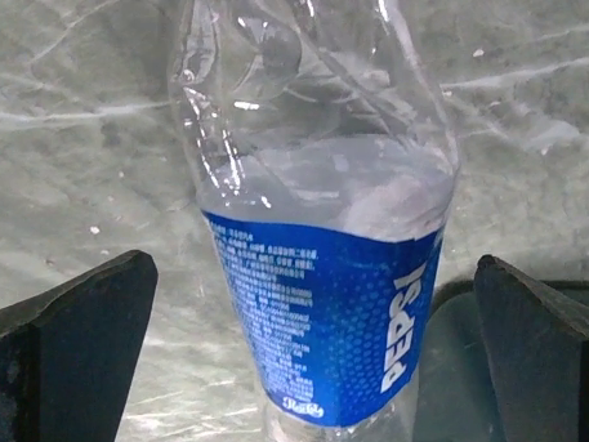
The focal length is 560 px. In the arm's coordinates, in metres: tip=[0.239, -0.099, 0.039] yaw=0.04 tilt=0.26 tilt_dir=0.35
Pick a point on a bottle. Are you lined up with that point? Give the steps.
Bottle: pixel (315, 25)
Spot straight below the gripper: (312, 264)
Offset right in the image ≈ 0.009 m
Offset up in the image ≈ 0.052 m
Image right, in the arm's axes = (cos(yaw), sin(yaw)) = (cos(0.04), sin(0.04)) = (0.999, 0.040)
Image up, in the arm's axes = (-sin(yaw), cos(yaw)) = (-0.040, 0.999)
Move = offset right × image right + offset up × image up = 0.009 × (0.999, 0.040) + 0.052 × (-0.040, 0.999) = (0.007, 0.052) m
Target = tip + move = (0.239, -0.099) + (0.007, 0.052) = (0.246, -0.047) m
Distance to move = √(0.007² + 0.052²) = 0.052 m
Lined up (within 0.02 m)? 0.052 ≥ 0.02, so no
